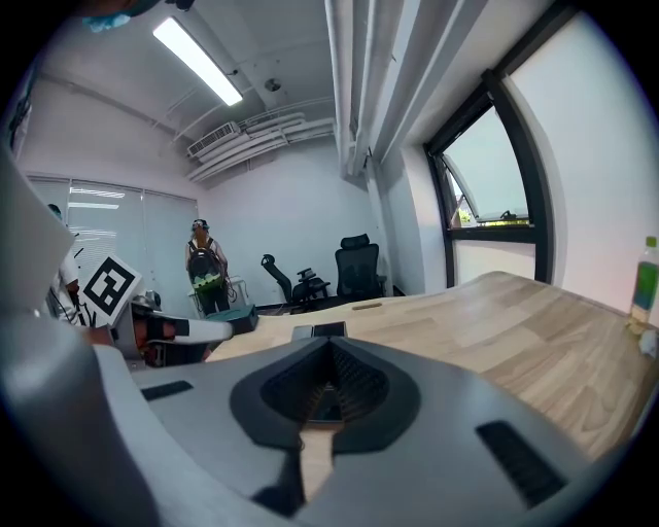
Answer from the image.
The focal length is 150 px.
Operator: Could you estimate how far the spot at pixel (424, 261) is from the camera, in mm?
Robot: Its depth is about 1283 millimeters.
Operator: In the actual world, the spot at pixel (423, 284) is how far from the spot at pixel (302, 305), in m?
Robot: Around 1.675 meters.
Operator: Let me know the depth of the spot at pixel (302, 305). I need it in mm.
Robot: 2288 millimeters.
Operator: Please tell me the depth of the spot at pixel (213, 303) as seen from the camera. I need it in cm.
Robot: It's about 146.5 centimeters away.
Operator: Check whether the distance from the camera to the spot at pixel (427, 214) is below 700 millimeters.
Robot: nope
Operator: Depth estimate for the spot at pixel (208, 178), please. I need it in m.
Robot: Maybe 2.448 meters.
